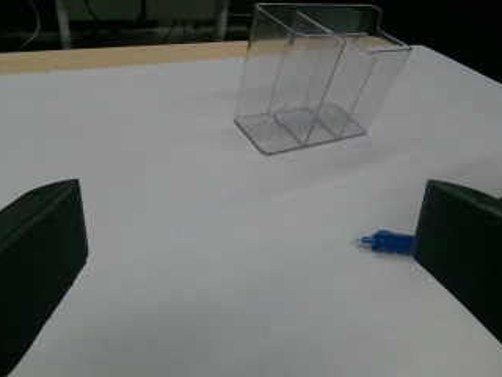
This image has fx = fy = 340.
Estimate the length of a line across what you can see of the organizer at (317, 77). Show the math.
Real span ≈ 13.4 cm
Opposite edges: (241, 77), (393, 81)
Span in the image = √((393 - 241)² + (81 - 77)²) = 152 px
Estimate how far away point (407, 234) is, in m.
0.24
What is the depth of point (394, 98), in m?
0.41
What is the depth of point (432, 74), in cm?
48.9
